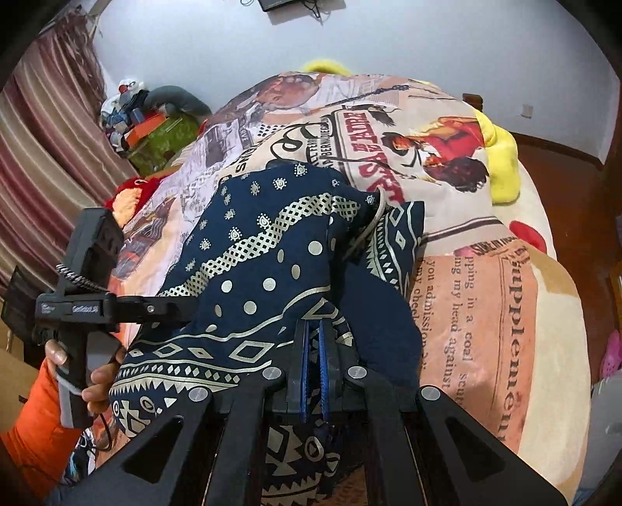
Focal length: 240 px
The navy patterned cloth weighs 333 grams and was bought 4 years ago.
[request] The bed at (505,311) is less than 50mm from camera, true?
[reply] nope
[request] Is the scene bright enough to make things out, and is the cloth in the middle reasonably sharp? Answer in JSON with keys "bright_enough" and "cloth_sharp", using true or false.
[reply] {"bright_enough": true, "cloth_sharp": true}
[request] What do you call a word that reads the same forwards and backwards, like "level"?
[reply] It is called a palindrome.
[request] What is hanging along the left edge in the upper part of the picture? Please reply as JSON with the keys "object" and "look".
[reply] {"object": "curtain", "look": "striped, in reddish and beige tones"}
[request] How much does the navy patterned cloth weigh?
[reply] 333 grams
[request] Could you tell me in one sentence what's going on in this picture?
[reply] A black gripper is positioned over a navy and cream patterned cloth on a bed with a printed cover, while a hand at the left holds a black handheld device.
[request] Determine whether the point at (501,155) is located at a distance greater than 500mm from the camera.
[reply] nope
